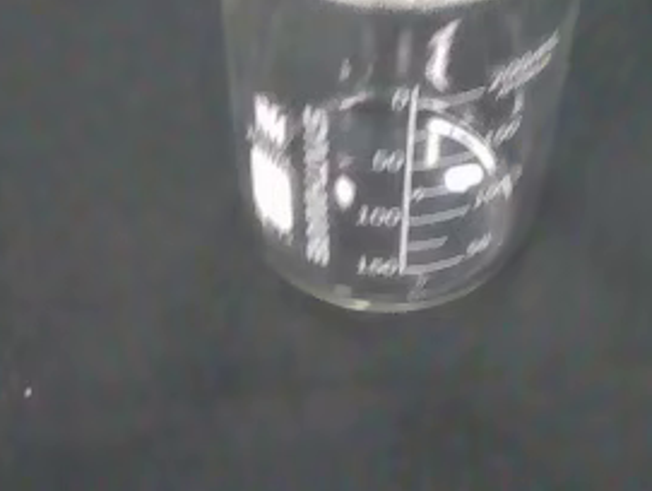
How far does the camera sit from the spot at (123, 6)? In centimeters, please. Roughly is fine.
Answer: ~36 cm.
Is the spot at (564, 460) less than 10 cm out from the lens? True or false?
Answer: False.
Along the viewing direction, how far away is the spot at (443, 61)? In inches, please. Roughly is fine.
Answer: ~10 in.
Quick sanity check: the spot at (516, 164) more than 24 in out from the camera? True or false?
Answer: False.
